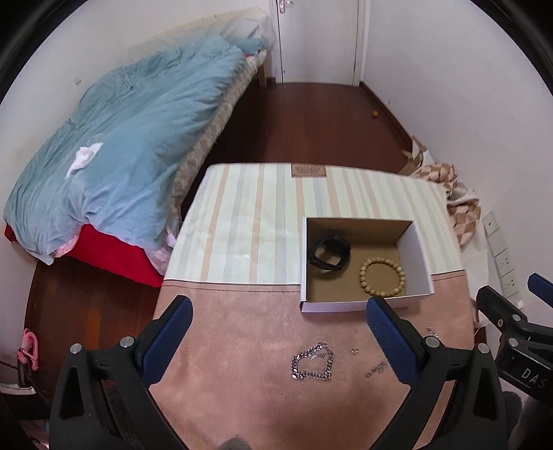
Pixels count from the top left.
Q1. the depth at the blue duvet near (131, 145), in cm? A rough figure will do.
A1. 33 cm, roughly.

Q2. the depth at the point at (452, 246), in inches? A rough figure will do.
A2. It's about 13 in away.

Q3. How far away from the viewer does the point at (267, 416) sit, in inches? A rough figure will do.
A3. I'd estimate 8 in.

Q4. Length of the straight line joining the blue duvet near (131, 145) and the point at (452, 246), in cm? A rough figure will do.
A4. They're about 68 cm apart.

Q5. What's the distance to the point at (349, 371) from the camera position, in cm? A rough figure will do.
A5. 24 cm from the camera.

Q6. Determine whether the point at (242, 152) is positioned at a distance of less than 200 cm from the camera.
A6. yes

